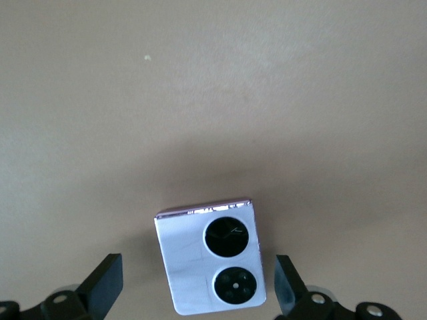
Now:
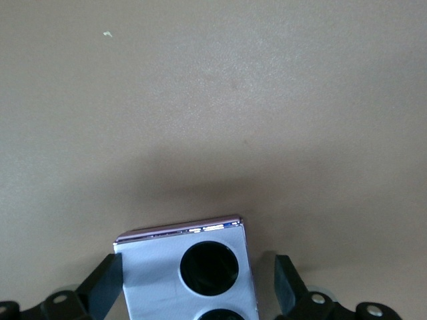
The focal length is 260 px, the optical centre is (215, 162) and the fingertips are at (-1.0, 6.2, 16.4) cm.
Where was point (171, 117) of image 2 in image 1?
[196, 122]
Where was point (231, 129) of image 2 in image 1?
[243, 132]
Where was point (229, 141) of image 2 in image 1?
[241, 141]
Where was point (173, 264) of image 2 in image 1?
[199, 234]
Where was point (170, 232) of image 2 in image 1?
[197, 210]
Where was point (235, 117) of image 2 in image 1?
[246, 122]
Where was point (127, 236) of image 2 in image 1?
[164, 213]
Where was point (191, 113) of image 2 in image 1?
[212, 119]
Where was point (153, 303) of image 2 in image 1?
[184, 262]
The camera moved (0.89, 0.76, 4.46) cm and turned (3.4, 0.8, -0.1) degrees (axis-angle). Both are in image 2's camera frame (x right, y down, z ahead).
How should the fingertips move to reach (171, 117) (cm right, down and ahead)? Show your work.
Same point in image 1: (196, 122)
Lens distortion: small
Without the rotation = (196, 122) rotated by (-3.4, -0.8, 0.1) degrees = (193, 138)
Disparity in x = 193 - 171 = 22 px
Pixels from centre = 193 - 215 = -22 px
Depth = (focal length × move right - pixels from centre × move ahead) / disparity = (260 × 0.89 - (-22) × 4.46) / 22 = (231.4 - (-98.12)) / 22 = 329.52 / 22 = 15.0 cm
Right of the camera = (x - centre x) × depth / focal length = (171 - 215) × 15.0 / 260 = -2.5 cm
Down from the camera = (y - centre y) × depth / focal length = (117 - 162) × 15.0 / 260 = -2.6 cm
Offset = (right, down, depth) - fingertips = (-2.5, -2.6, 15.0) - (-1.0, 6.2, 16.4) = (-1.5, -8.8, -1.4) cm
Would the fingertips close on that exact spot? no
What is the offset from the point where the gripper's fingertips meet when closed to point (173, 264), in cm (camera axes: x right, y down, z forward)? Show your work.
Same point in image 1: (199, 234)
Lens distortion: small
Without the rotation = (199, 234) rotated by (-3.4, -0.8, 0.1) degrees = (195, 251)
Disparity in x = 195 - 173 = 22 px
Pixels from centre = 195 - 215 = -20 px
Depth = (focal length × move right - pixels from centre × move ahead) / disparity = (260 × 0.89 - (-20) × 4.46) / 22 = (231.4 - (-89.2)) / 22 = 320.6 / 22 = 14.6 cm
Right of the camera = (x - centre x) × depth / focal length = (173 - 215) × 14.6 / 260 = -2.4 cm
Down from the camera = (y - centre y) × depth / focal length = (264 - 162) × 14.6 / 260 = 5.7 cm
Offset = (right, down, depth) - fingertips = (-2.4, 5.7, 14.6) - (-1.0, 6.2, 16.4) = (-1.4, -0.5, -1.8) cm
Would the fingertips close on that exact spot? yes
